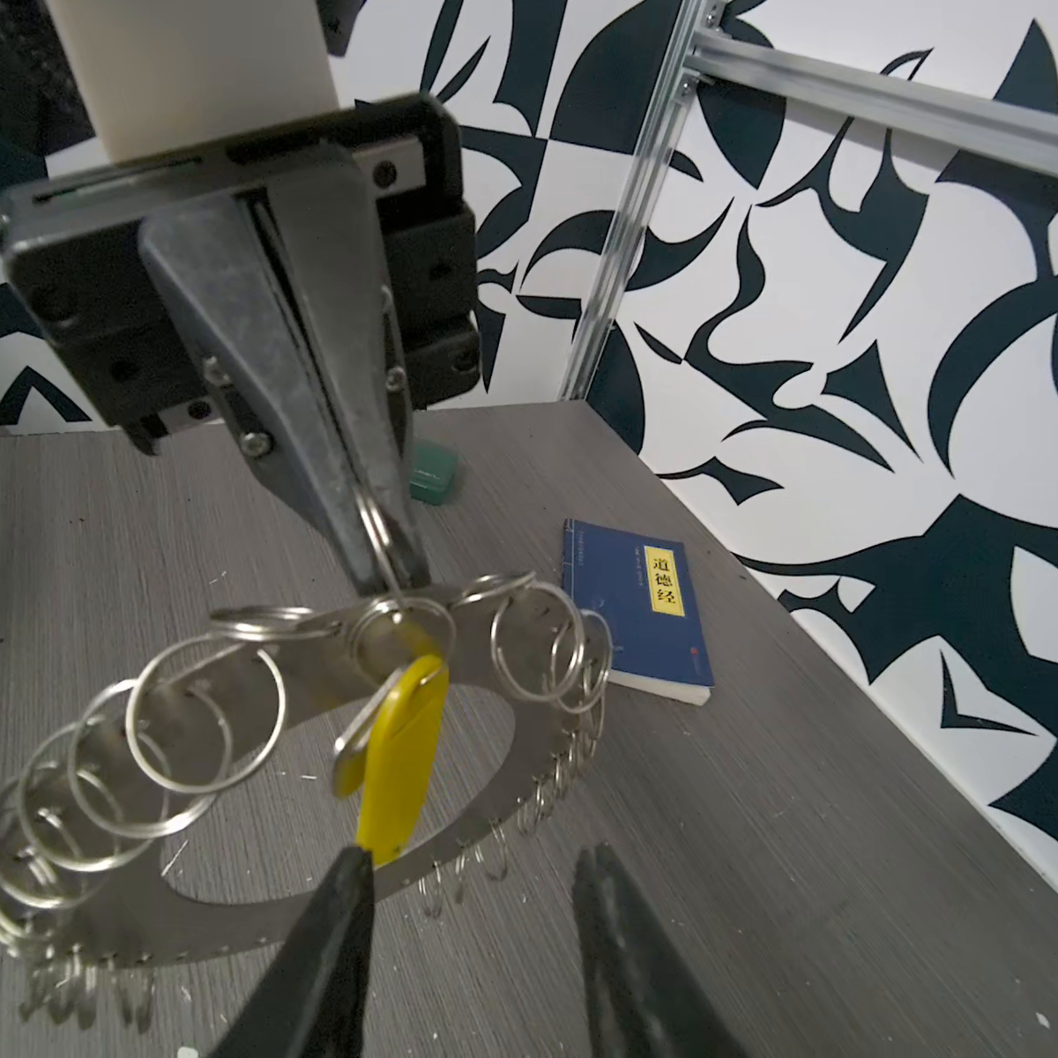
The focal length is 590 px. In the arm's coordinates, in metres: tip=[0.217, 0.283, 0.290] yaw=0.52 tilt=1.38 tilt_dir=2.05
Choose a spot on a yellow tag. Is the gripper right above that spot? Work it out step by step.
Yellow tag: at (409, 714)
Going straight down, the gripper lands: below the picture
Offset right in the picture ≈ -0.014 m
Offset up in the picture ≈ 0.020 m
Picture right, in the arm's axes = (cos(yaw), sin(yaw)) = (cos(0.52), sin(0.52)) = (0.868, 0.497)
Picture up, in the arm's axes = (-sin(yaw), cos(yaw)) = (-0.497, 0.868)
Move = offset right * picture right + offset up * picture up = -0.014 * (0.868, 0.497) + 0.020 * (-0.497, 0.868) = (-0.022, 0.010) m
Goal = tip + move = (0.217, 0.283) + (-0.022, 0.010) = (0.195, 0.293) m
Length of the move = sqrt((-0.022)^2 + 0.010^2) = 0.024 m
Lined up (within 0.02 m)? 0.024 >= 0.02, so no
